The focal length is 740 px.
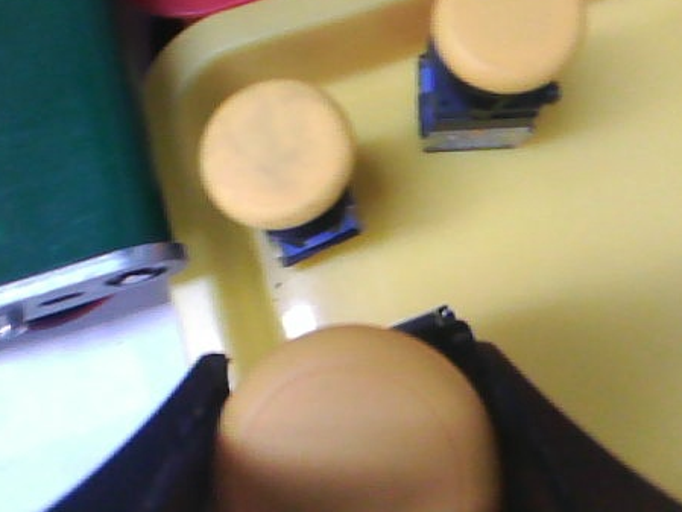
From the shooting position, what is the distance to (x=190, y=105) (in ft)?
0.787

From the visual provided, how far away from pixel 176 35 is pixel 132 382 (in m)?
0.117

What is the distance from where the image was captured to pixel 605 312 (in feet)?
0.817

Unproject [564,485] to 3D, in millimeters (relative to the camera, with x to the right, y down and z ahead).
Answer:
(23, 23, 77)

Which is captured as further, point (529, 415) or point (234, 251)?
point (234, 251)

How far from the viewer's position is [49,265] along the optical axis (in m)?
0.191

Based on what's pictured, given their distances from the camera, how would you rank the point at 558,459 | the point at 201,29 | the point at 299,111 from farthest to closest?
the point at 201,29
the point at 299,111
the point at 558,459

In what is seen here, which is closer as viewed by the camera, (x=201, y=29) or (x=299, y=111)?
(x=299, y=111)

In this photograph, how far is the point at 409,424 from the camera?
89 mm

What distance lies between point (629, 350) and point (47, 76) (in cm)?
19.6

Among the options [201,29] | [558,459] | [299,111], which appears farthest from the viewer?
[201,29]

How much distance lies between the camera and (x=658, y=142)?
0.846 feet

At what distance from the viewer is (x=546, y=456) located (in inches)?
3.25

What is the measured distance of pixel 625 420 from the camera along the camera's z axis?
243mm

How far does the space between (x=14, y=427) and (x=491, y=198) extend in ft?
0.585

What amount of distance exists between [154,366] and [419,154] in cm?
11.7

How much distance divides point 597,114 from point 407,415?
0.203m

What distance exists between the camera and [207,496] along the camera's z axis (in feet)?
0.303

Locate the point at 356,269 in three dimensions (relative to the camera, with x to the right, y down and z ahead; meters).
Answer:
(0.005, 0.005, 0.255)

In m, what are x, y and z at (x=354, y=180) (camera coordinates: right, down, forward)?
(0.005, -0.027, 0.261)

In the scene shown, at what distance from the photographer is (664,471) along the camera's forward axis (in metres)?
0.240

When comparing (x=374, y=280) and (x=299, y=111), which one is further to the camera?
(x=374, y=280)

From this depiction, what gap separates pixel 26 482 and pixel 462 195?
173 mm
